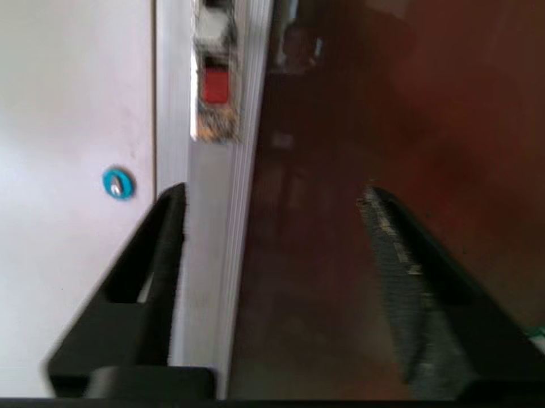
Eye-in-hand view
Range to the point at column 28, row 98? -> Looks like 49.9 cm.
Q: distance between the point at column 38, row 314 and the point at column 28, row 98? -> Around 45.4 cm, point to point.
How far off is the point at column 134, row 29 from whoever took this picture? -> That's 42.1 cm.
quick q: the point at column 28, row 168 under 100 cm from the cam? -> Yes
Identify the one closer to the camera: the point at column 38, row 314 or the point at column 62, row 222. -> I'd say the point at column 62, row 222.
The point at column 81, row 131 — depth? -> Depth: 50.3 cm.
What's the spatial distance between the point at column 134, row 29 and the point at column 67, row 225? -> Roughly 34.6 cm in a straight line.
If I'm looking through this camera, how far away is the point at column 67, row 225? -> That's 58.9 cm.
